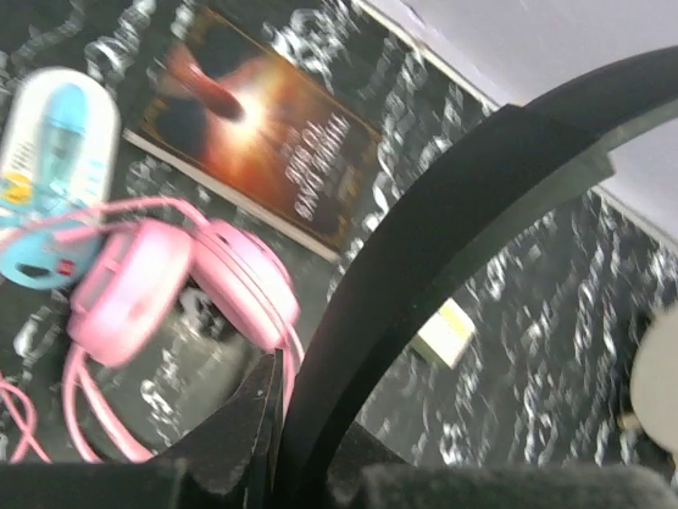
Query: If a robot wrongly reported which side of the book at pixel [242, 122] the pink headphones at pixel [123, 298] is on, what did it report, left or right?
Result: Right
Query: If the image were rotated 180 degrees in its own plane, which side of the black headphones at pixel [529, 159] would the book be on, left or right?
Result: Right
Query: If a divider is placed between the pink headphones at pixel [123, 298] and the black headphones at pixel [529, 159], on which side of it in the image does the pink headphones at pixel [123, 298] end up, left or right?
Result: Left
Query: Suppose the book and the black headphones at pixel [529, 159] were aligned directly in front of the lens, one behind the other. Which would be hidden, the book or the black headphones at pixel [529, 159]?
Result: The book
Query: Suppose you skip the pink headphones at pixel [123, 298] except when it is nearer the camera than the black headphones at pixel [529, 159]. Do you skip the pink headphones at pixel [123, 298]?
Result: Yes
